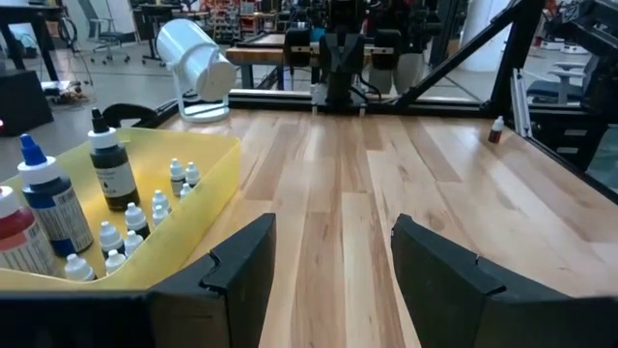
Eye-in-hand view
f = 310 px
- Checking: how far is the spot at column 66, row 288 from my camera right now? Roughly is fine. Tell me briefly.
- 197 mm, roughly.
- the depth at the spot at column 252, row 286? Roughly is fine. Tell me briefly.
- 72 mm or so.
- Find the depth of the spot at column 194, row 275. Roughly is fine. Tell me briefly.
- The depth is 64 mm.
